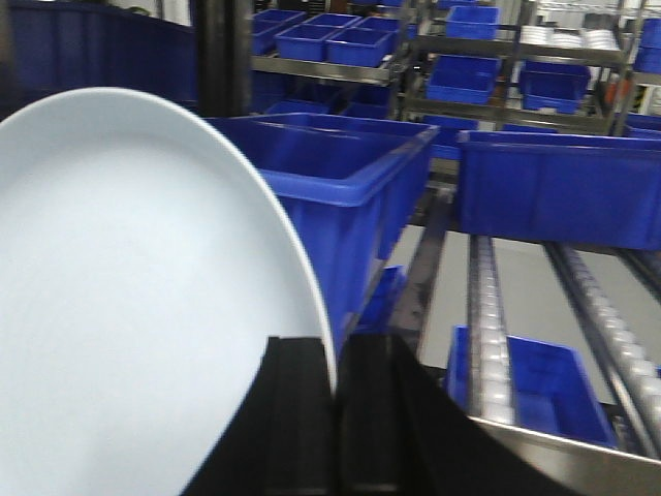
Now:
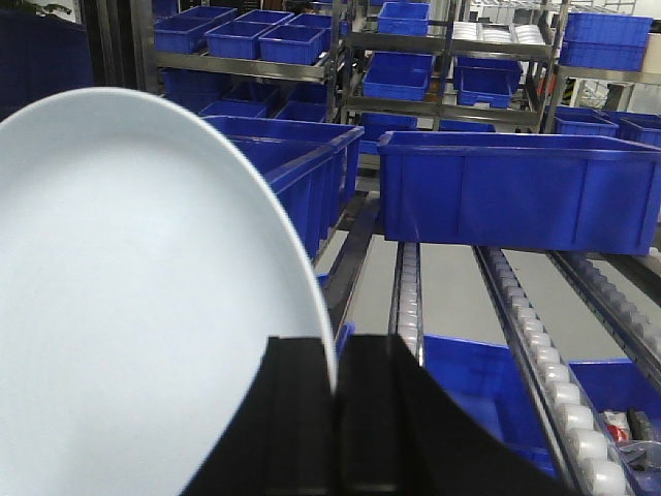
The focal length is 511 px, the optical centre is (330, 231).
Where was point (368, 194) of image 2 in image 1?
[437, 191]
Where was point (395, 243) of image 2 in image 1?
[468, 238]
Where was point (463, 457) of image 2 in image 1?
on the gripper
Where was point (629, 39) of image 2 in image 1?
out of view
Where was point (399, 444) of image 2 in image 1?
on the gripper
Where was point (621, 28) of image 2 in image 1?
out of view
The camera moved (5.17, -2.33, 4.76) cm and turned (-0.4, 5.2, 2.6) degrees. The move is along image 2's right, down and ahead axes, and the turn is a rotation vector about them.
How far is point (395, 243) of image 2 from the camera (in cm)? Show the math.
Same point in image 1: (468, 238)
Lens distortion: small
Without the rotation = (468, 238) rotated by (0.4, -5.2, -2.6) degrees = (419, 229)
Shift in x = 419 - 395 = 24 px
Pixels from centre = 419 - 330 = 89 px
Depth = (focal length * move right - pixels from centre * move ahead) / shift = (511 * 5.17 - 89 * 4.76) / 24 = (2641.87 - 423.64) / 24 = 2218.23 / 24 = 92.4 cm
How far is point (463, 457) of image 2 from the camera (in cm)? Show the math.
Same point in image 1: it moves with the camera, so can't triangulate
Depth by eye ≈ 7.1 cm
